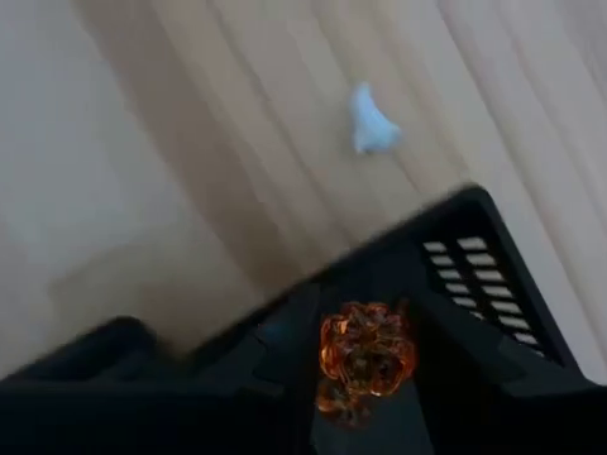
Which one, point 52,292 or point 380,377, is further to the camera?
point 52,292

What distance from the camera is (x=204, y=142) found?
0.569 feet

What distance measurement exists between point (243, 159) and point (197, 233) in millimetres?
36

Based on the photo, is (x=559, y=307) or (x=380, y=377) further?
(x=559, y=307)

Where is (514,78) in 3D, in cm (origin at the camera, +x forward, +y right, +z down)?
(19.4, 10.2, -7.2)

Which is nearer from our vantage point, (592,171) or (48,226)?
(48,226)

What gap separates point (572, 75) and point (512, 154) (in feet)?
0.177

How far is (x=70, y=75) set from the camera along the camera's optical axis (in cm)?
16.8

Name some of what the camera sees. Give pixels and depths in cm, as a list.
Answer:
- black tray (490, 273): 14.3 cm

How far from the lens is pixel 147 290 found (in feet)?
0.554

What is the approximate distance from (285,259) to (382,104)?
82 mm

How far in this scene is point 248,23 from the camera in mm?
177

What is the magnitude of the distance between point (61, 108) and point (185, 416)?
0.555 ft

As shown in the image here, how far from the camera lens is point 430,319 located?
0.273ft

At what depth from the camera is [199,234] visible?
172mm

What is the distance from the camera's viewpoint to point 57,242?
16.5 centimetres

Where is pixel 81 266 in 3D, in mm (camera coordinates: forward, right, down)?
(166, -88, 15)

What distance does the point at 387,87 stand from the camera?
0.606 feet
